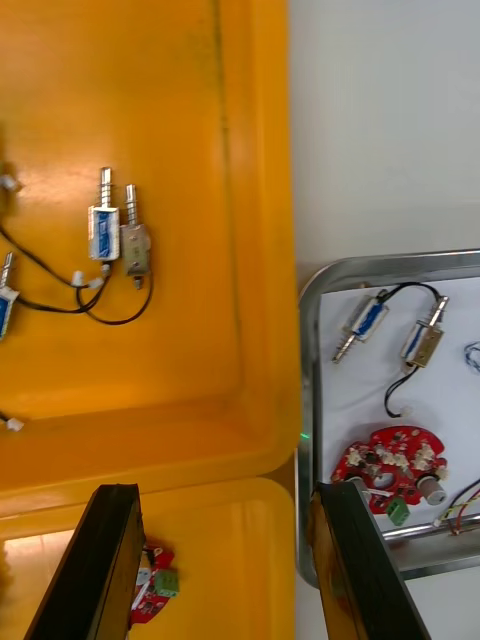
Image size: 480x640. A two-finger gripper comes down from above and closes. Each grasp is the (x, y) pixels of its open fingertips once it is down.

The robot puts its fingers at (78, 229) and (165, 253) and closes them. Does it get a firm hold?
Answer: Yes

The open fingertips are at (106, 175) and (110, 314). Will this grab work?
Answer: No

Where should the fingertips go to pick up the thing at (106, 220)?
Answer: [[72, 232], [170, 260]]

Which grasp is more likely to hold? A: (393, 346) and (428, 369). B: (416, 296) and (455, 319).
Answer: A

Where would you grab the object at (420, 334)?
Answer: [[399, 330], [438, 352]]

